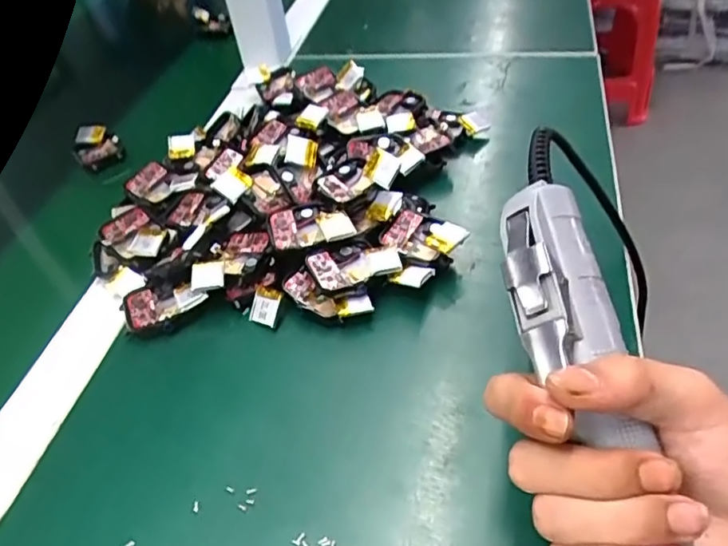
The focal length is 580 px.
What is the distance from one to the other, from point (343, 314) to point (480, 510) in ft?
0.41

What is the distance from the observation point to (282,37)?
0.56 metres

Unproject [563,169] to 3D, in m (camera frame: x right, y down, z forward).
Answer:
(0.112, -0.058, 0.324)

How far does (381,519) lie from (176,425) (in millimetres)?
119

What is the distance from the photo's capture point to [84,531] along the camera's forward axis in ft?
0.86

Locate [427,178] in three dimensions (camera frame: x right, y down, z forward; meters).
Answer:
(0.047, -0.070, 0.430)

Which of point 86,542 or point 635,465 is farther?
point 86,542

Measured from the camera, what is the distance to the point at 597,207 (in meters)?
0.34

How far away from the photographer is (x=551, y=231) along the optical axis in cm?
22.9

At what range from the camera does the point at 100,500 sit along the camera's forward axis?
10.71 inches

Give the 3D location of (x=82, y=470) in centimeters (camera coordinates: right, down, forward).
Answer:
(-13.8, 9.7, 28.3)

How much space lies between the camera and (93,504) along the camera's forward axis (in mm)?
271

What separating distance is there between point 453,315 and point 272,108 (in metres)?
0.27

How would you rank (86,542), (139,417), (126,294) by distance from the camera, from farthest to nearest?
(126,294)
(139,417)
(86,542)

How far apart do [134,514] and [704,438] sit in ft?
0.79

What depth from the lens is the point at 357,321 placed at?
0.33 m

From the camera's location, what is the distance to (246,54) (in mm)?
574

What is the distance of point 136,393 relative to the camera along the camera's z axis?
0.32m

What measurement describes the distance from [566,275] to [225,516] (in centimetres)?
18.4

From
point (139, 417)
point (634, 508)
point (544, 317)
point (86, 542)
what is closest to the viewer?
point (634, 508)

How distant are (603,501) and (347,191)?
0.786 ft

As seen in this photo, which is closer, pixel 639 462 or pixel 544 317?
pixel 639 462

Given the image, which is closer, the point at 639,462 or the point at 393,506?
the point at 639,462
